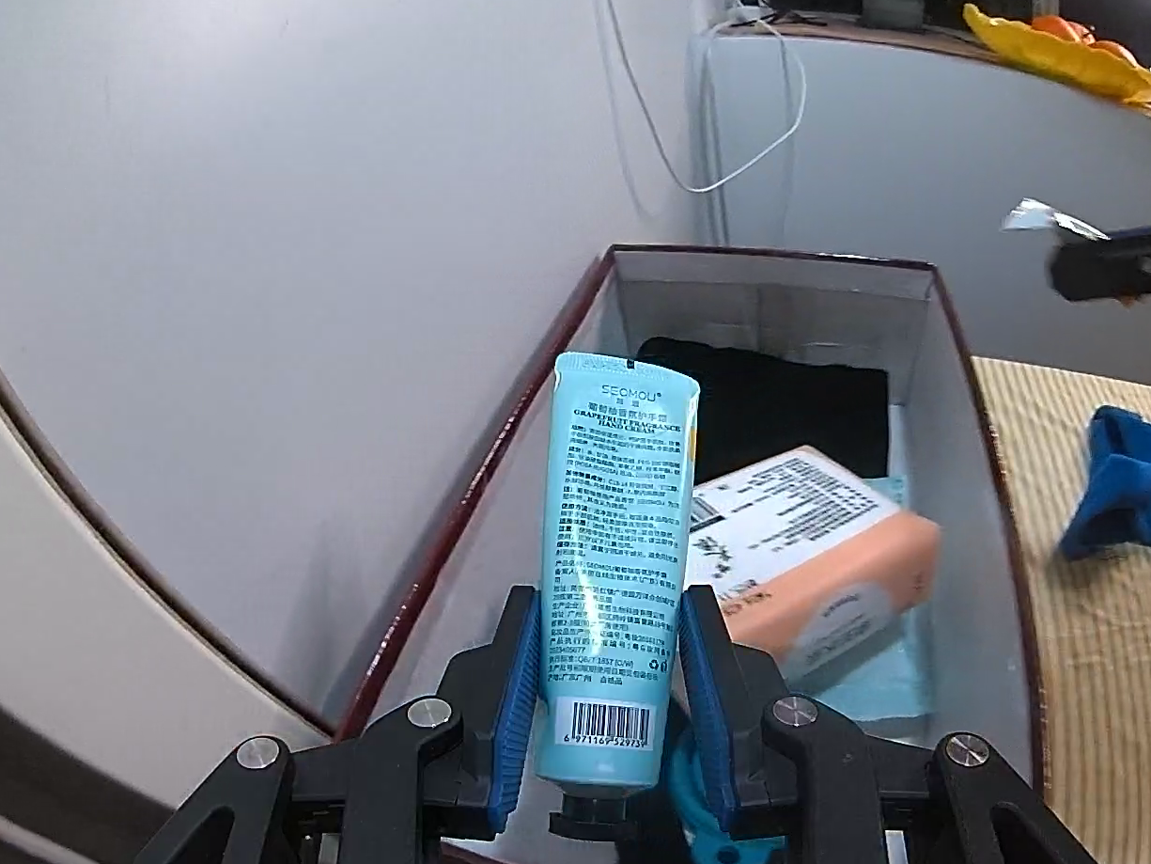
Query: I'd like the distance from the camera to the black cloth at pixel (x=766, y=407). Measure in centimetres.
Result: About 31.2 centimetres
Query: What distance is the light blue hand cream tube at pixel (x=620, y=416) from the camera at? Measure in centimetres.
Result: About 13.5 centimetres
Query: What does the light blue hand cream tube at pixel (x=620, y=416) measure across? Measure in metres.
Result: About 0.028 metres
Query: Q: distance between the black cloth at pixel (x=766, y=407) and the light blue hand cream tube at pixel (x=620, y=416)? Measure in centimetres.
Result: About 19.6 centimetres
